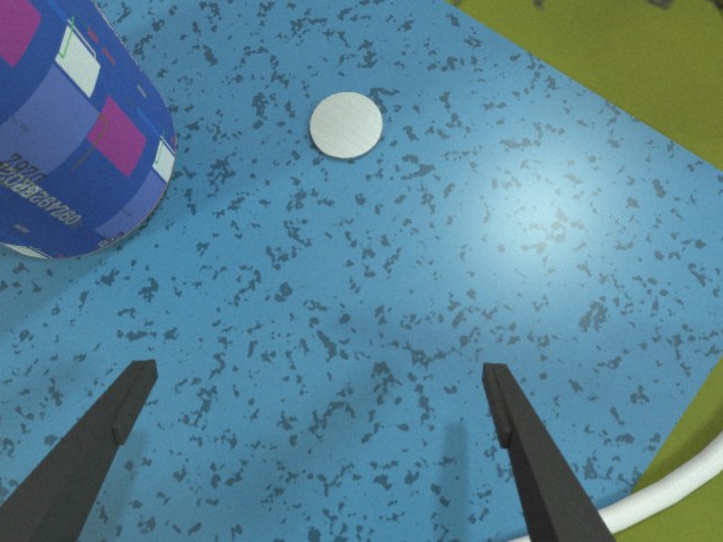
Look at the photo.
does the surface at [589, 312] exceed 400 millimetres in distance from the camera
(yes/no)
Answer:
No
Please report the distance between the lens and the coin at [346, 125]. (in millimetres)
Answer:
198 millimetres
Distance from camera: which is greater, the surface at [40, 229] or the surface at [64, 264]?
Answer:
The surface at [64, 264]
What distance separates the surface at [243, 262] from the camera (millimetres)?
Answer:
191 millimetres
Kindly provide the distance between the surface at [251, 233] and the coin at [346, 125]. (in millimetres)
Answer:
44 millimetres
What's the depth of the surface at [251, 233] in this frame (millimetres)?
Answer:
193 millimetres
How far back from the lens is the surface at [227, 342] (millimetres)?
Answer:
185 millimetres
What's the distance to the surface at [281, 257] from the camera position (millimetres)?
Answer:
190 millimetres
